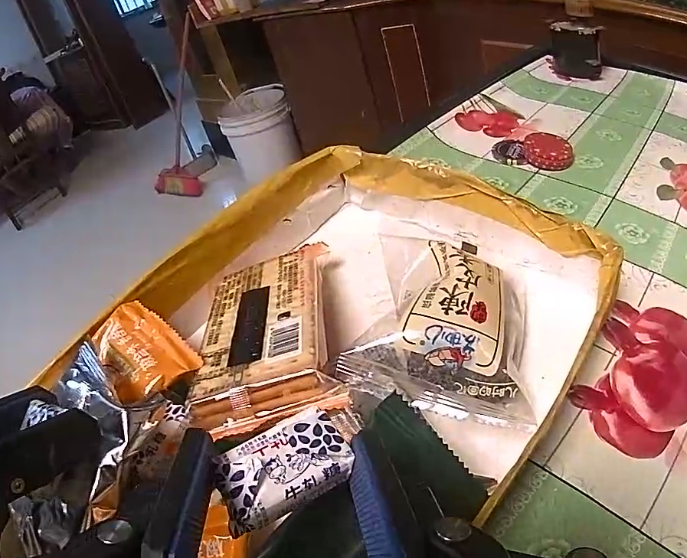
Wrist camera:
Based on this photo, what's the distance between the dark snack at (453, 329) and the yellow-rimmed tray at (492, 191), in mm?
approximately 97 millimetres
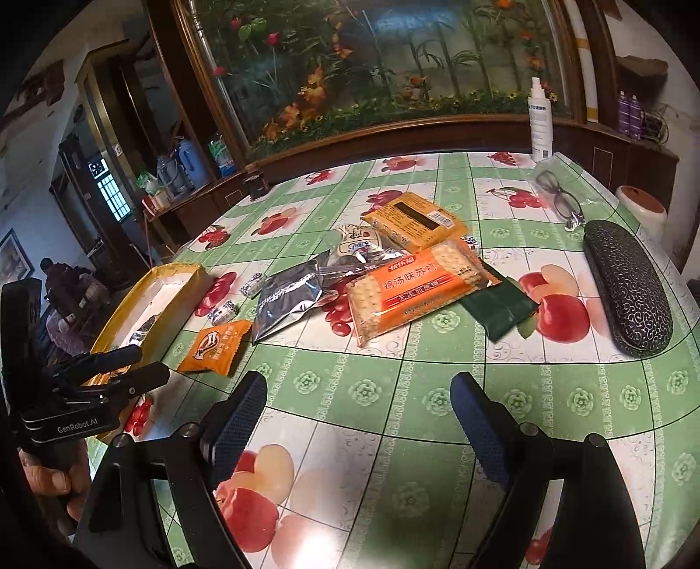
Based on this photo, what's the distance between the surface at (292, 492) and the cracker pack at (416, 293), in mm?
approximately 167 millimetres
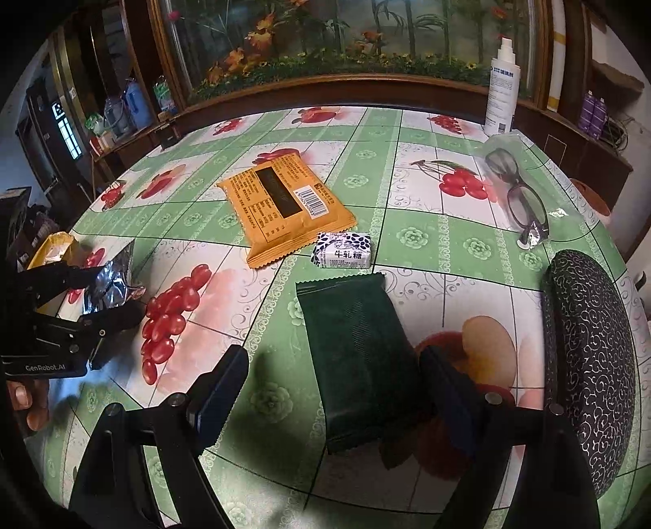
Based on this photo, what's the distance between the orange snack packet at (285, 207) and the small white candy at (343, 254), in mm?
approximately 58 millimetres
